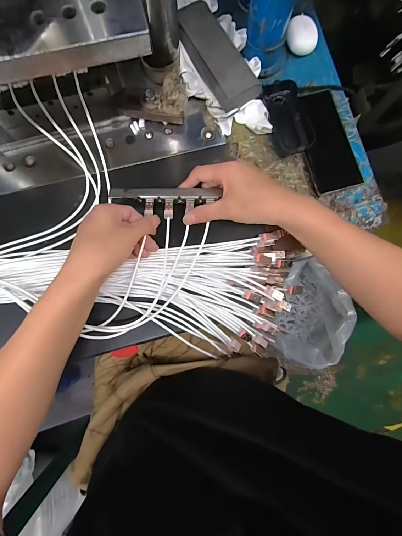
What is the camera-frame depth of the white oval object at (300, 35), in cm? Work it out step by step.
Edges: (302, 14), (302, 56)
Real span across the line of sight ≈ 6.6 cm
Apparent span = 56 − 14 = 42 px
Focal length ≈ 280 px
Distance = focal length × real span ÷ apparent span = 280 × 6.6 ÷ 42 = 44.0 cm
